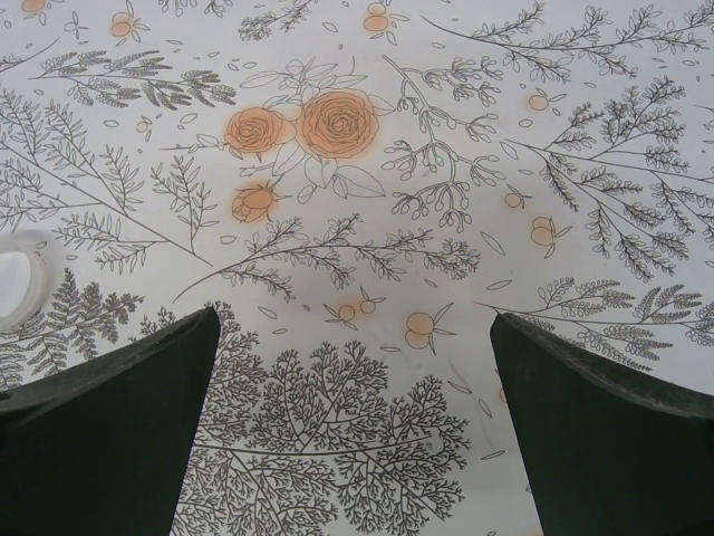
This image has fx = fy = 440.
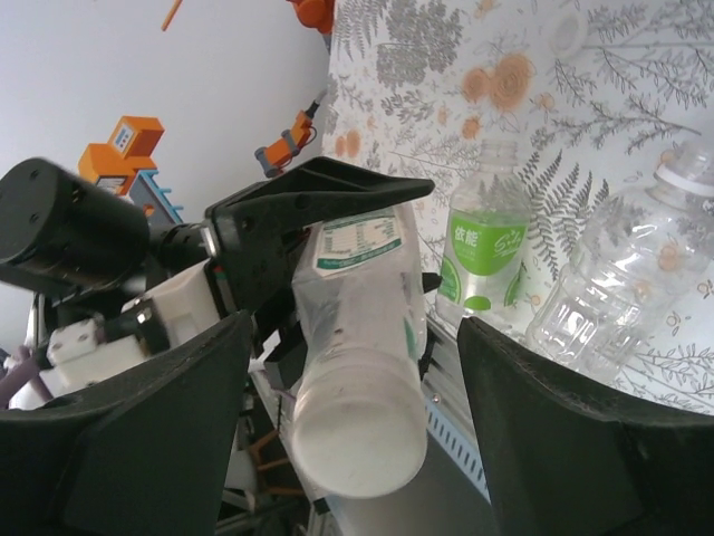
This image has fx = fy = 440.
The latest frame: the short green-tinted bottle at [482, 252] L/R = right
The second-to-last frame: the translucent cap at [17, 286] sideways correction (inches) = left 5.9
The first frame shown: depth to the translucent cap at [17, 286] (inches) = 7.6
